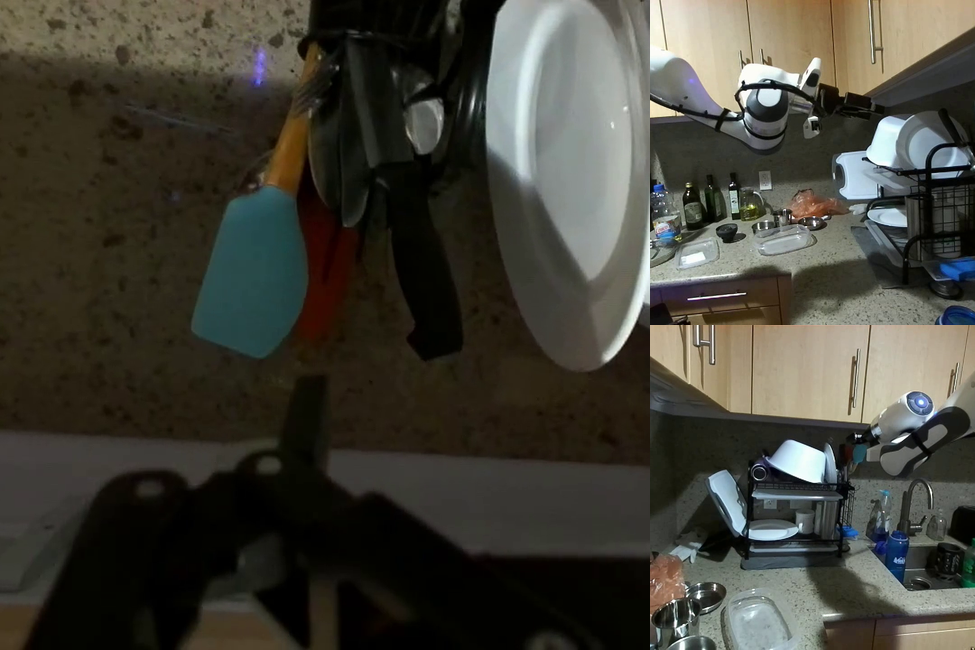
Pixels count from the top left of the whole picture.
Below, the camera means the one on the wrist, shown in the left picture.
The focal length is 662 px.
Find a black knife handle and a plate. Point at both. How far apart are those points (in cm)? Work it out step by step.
Black knife handle: pixel (426, 261), depth ≈ 35.7 cm
Plate: pixel (581, 144), depth ≈ 34.1 cm
Offset in the image plane ≈ 9.8 cm
Depth offset = 35.7 − 34.1 = 1.6 cm
Distance = √(offset in the image plane² + depth offset²) = √(9.8² + 1.6²) = 9.9 cm
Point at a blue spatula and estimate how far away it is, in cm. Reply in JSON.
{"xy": [254, 271], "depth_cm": 35.7}
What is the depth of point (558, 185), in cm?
37.8
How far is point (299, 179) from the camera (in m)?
0.387
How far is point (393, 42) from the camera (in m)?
0.406
